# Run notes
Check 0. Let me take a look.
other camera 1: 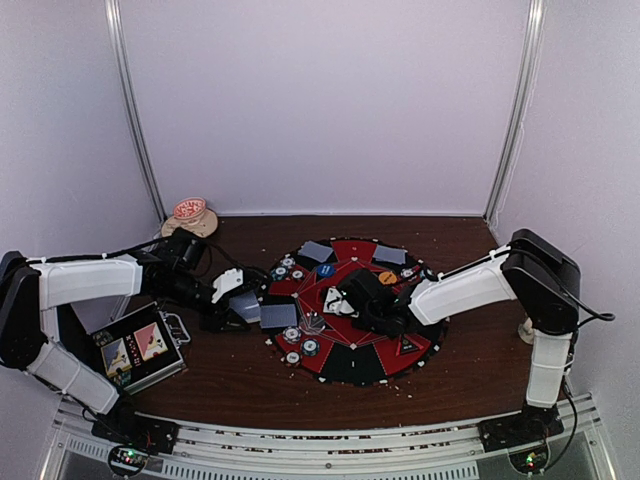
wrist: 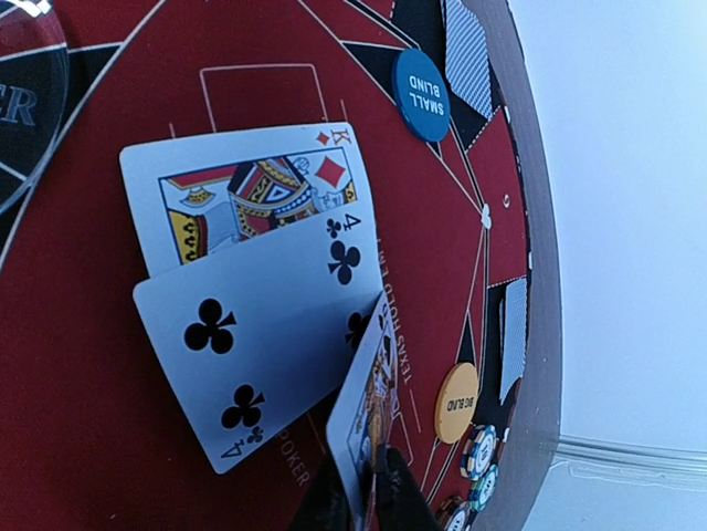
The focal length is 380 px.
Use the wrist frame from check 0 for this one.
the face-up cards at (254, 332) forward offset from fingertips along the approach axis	23 millimetres
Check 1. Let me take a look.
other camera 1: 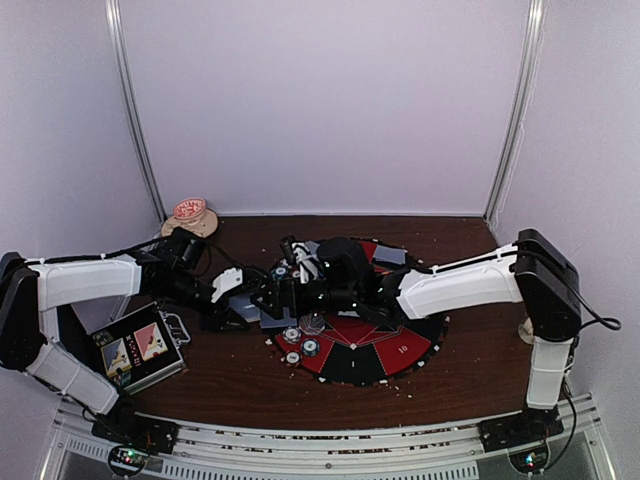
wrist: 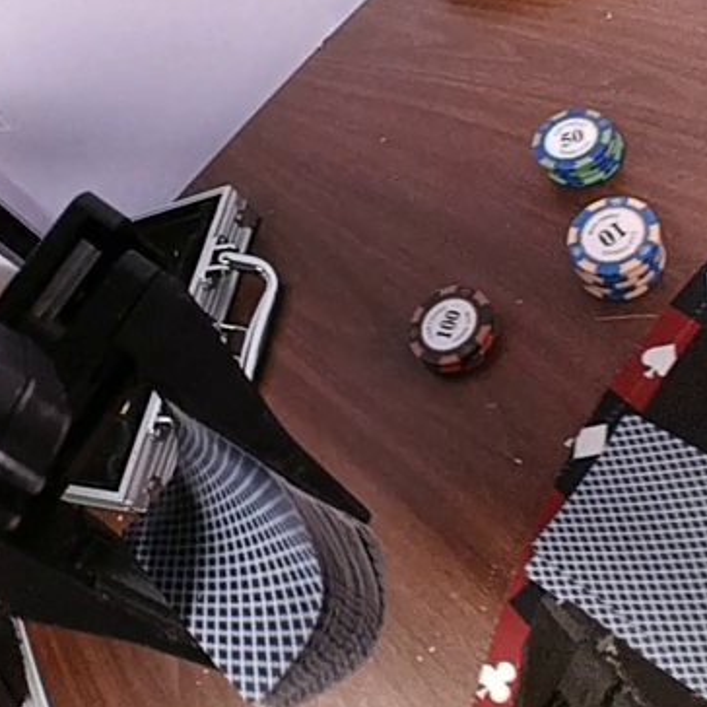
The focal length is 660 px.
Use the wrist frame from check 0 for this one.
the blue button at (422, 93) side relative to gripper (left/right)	right
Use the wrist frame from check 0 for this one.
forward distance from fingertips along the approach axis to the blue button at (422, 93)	123 millimetres
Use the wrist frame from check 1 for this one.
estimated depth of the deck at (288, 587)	124 millimetres
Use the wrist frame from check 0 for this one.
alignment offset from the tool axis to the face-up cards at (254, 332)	left by 31 millimetres, up by 28 millimetres
